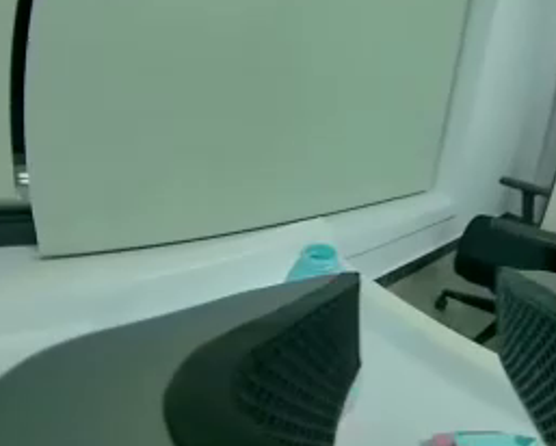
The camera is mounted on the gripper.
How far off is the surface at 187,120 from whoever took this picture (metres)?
1.018 metres
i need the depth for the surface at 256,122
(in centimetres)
111.7 centimetres
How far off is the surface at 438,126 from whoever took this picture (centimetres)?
157.5 centimetres
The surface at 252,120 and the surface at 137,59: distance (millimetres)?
400 millimetres
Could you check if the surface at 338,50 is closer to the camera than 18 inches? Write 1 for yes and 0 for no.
0
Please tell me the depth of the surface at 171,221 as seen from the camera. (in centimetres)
116.3 centimetres
